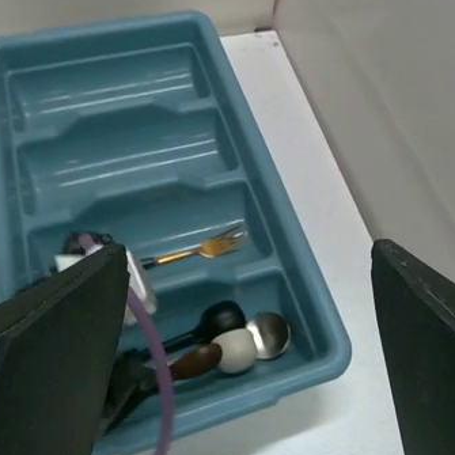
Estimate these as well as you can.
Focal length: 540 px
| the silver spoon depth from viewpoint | 0.55 meters |
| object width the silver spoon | 0.04 meters |
